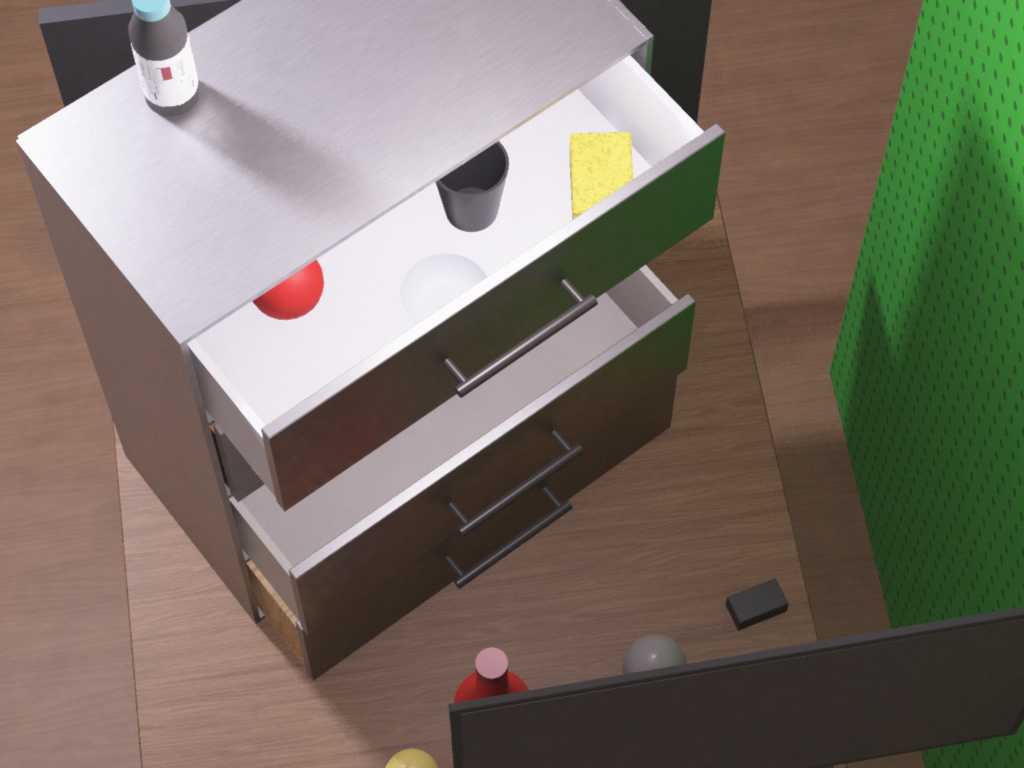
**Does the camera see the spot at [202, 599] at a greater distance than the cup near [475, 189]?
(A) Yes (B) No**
A

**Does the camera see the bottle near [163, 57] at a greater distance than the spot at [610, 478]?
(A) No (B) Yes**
A

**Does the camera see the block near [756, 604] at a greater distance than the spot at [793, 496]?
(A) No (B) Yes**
A

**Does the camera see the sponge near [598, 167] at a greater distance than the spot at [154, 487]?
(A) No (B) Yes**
A

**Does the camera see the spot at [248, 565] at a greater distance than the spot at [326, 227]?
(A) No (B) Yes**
B

